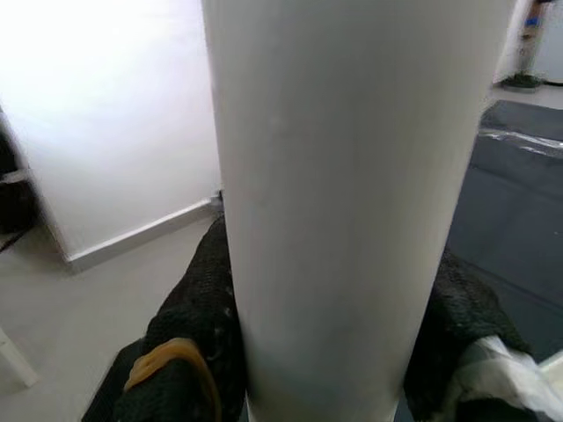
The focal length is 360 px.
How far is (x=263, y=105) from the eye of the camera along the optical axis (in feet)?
0.176

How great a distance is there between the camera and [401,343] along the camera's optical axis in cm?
5.9

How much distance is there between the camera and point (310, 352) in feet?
0.184

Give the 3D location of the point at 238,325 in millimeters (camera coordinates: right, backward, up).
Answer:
(-8, -63, -21)

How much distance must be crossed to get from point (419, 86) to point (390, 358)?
4.3 cm

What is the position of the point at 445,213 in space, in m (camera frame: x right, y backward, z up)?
(0.028, -0.061, -0.001)

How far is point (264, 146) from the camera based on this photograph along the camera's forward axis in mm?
56

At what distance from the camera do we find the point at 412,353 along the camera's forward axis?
6.4cm

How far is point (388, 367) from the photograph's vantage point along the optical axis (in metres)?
0.060

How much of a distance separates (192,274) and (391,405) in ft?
0.150

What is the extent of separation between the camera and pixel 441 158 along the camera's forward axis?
5.5cm

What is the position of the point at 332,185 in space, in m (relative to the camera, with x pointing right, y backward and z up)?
(0.007, -0.055, 0.003)

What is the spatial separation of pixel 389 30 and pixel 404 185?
0.073ft

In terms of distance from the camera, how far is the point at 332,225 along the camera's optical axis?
0.057 meters

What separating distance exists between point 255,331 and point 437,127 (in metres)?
0.043

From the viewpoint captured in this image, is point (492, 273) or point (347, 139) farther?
point (492, 273)

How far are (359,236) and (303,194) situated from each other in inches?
0.44

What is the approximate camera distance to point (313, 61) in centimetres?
4.9

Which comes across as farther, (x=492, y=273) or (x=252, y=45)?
(x=492, y=273)

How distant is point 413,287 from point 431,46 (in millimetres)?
35
